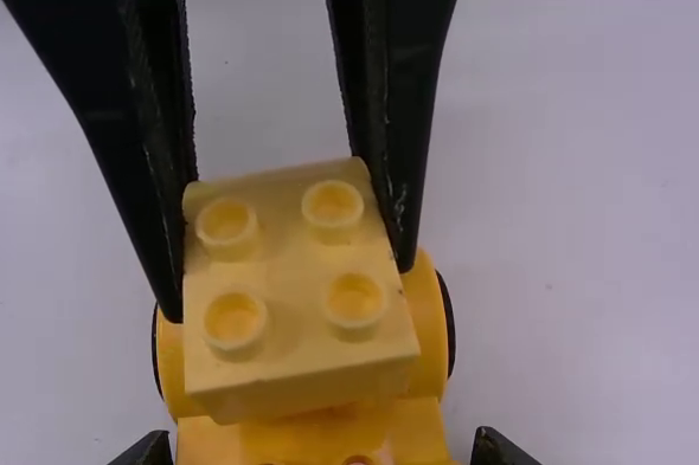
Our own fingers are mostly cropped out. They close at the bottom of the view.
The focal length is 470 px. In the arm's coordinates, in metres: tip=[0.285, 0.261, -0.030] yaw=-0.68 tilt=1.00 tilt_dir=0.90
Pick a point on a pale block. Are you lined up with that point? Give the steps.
Pale block: pixel (296, 282)
Where the gripper would land if lowered straight down: (324, 456)
Offset right in the picture ≈ -0.004 m
Offset up in the picture ≈ 0.019 m
Picture right, in the arm's axes = (cos(yaw), sin(yaw)) = (cos(-0.68), sin(-0.68)) = (0.778, -0.629)
Picture up, in the arm's axes = (-sin(yaw), cos(yaw)) = (0.629, 0.778)
Move = offset right × picture right + offset up × picture up = -0.004 × (0.778, -0.629) + 0.019 × (0.629, 0.778) = (0.009, 0.017) m
Target = tip + move = (0.285, 0.261) + (0.009, 0.017) = (0.294, 0.278) m
Length of the move = √(0.009² + 0.017²) = 0.019 m
Lined up (within 0.02 m)? 0.019 < 0.02, so yes
